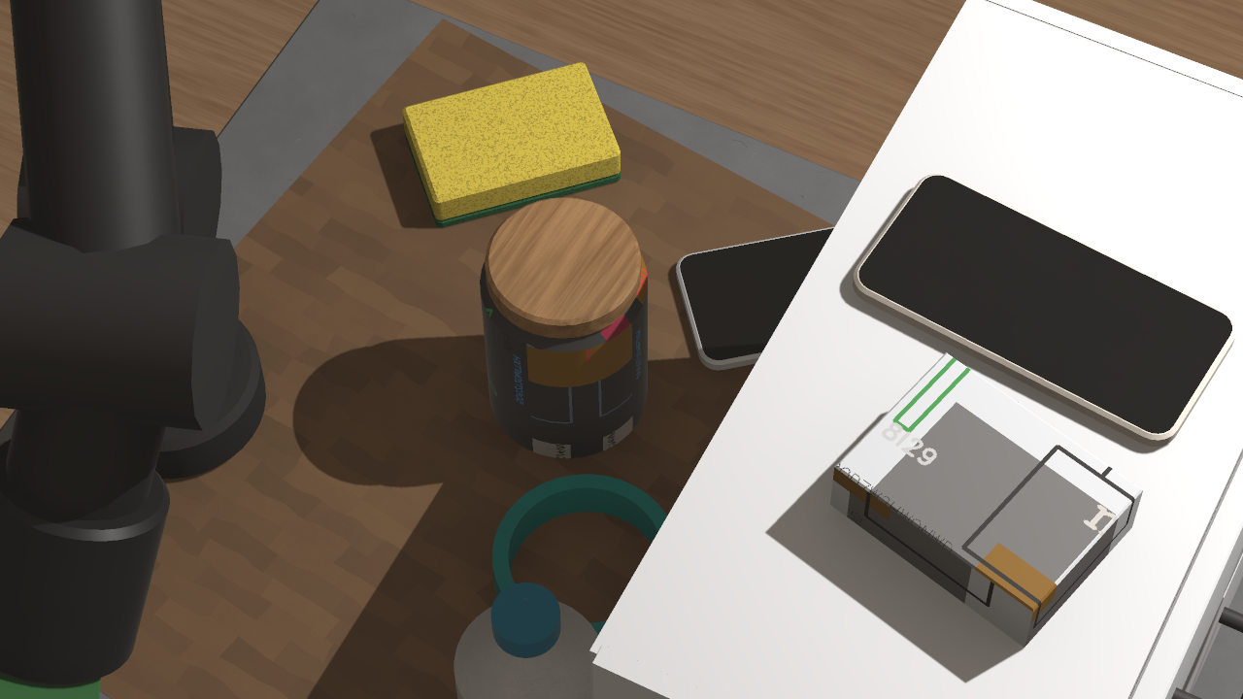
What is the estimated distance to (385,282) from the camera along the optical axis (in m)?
1.496

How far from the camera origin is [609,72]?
8.539ft

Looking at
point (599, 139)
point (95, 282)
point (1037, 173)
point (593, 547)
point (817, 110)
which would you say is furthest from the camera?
point (817, 110)

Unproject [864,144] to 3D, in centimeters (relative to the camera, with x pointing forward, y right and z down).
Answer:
(255.5, 22.2, -18.7)

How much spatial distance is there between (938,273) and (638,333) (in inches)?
10.36

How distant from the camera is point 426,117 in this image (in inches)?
59.95

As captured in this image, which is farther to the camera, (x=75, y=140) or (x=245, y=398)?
(x=245, y=398)

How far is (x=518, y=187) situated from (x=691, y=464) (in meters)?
0.187

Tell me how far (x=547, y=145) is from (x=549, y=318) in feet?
0.673

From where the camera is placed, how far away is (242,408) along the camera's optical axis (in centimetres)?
141.5

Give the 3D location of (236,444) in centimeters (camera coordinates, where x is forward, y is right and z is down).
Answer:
(142.7, -19.6, 4.8)

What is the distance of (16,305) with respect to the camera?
3.285 feet

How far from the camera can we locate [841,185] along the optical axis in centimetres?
152.9

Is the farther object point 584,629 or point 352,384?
point 352,384

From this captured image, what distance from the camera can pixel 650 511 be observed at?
139.0 centimetres

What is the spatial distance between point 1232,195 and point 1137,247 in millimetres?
50

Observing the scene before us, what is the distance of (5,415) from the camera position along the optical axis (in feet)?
7.884
